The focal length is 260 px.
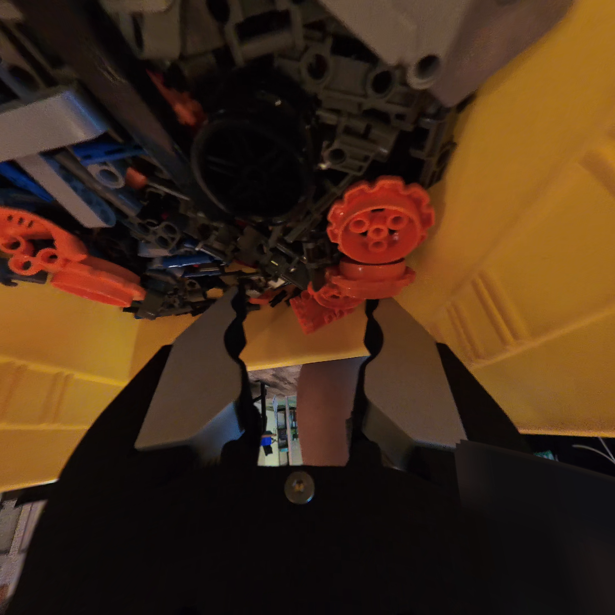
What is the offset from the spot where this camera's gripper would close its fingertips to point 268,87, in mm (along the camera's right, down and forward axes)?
(-8, -36, -94)

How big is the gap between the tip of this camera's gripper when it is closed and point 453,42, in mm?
113

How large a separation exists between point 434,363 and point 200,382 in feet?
0.239

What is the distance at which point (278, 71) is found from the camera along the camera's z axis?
61 mm

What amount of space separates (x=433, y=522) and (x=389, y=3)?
92 mm

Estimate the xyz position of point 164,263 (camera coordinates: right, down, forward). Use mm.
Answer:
(-67, -21, 122)

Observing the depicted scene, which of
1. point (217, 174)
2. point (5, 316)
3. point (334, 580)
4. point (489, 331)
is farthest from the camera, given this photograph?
point (5, 316)

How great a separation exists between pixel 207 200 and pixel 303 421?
26.5 centimetres

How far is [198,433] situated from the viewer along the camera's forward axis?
0.063 m

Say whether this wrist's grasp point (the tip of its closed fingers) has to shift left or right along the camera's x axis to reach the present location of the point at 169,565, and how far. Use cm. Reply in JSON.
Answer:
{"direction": "left", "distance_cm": 2.1}

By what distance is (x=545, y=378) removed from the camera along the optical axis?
0.074m

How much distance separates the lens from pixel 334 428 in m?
0.259

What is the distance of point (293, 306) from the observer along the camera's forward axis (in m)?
0.155

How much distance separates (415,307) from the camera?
0.470ft

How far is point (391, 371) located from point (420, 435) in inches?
0.81

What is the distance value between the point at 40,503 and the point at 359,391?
6.805 meters

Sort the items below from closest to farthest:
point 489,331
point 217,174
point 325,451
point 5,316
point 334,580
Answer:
point 334,580 < point 217,174 < point 489,331 < point 5,316 < point 325,451

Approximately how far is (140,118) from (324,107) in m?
0.044

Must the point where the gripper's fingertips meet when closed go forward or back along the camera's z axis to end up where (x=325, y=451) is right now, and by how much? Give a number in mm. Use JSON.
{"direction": "forward", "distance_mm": 106}

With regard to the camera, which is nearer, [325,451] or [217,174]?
[217,174]

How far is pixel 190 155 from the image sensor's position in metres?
0.063

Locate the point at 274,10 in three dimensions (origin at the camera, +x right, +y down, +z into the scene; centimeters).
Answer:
(-0.7, -5.9, 5.1)

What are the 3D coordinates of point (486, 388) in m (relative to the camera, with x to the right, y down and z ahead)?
(0.070, 0.032, 0.101)

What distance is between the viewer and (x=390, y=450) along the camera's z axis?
0.219 ft

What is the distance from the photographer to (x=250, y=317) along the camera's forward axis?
0.608 feet

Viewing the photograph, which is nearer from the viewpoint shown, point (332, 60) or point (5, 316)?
point (332, 60)

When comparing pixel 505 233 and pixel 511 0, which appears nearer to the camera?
pixel 511 0
